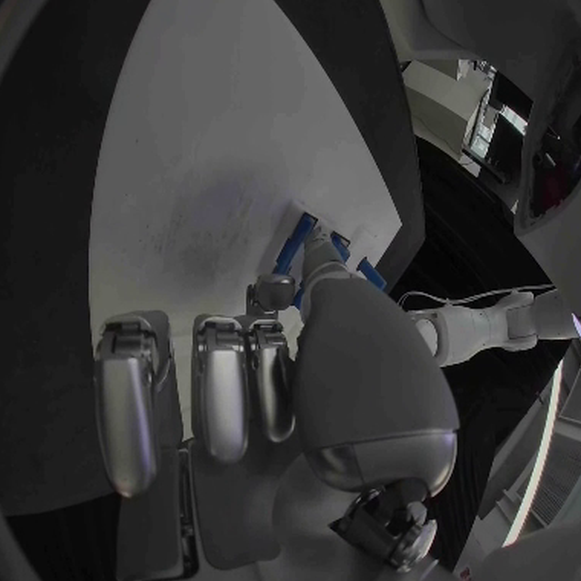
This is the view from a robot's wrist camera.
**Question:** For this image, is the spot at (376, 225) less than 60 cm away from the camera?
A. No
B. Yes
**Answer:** B. Yes

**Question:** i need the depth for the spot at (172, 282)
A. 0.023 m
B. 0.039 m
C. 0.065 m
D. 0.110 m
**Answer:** D. 0.110 m

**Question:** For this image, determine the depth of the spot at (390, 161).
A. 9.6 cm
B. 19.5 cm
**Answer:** B. 19.5 cm

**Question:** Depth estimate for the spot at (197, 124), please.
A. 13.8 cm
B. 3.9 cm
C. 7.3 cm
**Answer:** C. 7.3 cm

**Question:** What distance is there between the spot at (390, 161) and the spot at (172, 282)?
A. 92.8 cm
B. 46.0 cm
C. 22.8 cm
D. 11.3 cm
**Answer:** C. 22.8 cm

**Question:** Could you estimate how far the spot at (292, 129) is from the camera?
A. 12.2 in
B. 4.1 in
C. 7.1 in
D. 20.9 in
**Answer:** B. 4.1 in

